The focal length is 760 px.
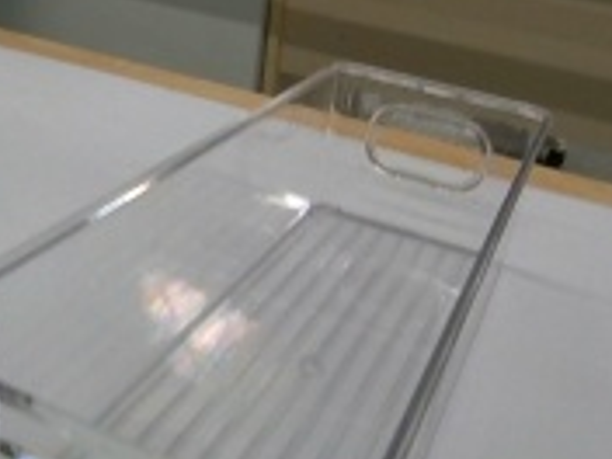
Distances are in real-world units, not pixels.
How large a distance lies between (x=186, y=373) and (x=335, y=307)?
72 millimetres

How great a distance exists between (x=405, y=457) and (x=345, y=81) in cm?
23.4

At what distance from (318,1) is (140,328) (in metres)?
1.371

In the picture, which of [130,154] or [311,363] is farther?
[130,154]

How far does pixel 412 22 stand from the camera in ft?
4.805

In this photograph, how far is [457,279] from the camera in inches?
13.07

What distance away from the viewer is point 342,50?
1.540 meters

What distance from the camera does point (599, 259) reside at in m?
0.373

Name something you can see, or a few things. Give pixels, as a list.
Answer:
- clear plastic tray (286, 345)

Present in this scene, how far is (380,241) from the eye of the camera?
350 mm

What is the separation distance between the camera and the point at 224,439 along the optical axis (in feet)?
0.740

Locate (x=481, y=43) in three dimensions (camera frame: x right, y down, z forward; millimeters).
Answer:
(327, -348, 1432)

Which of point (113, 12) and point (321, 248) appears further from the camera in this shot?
point (113, 12)

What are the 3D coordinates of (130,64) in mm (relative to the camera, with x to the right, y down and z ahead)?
(-144, -135, 615)

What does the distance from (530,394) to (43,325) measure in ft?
0.559

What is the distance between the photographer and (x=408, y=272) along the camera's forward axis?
329 mm

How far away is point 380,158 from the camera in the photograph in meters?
0.351

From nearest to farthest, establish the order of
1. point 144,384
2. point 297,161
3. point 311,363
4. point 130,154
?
1. point 144,384
2. point 311,363
3. point 297,161
4. point 130,154
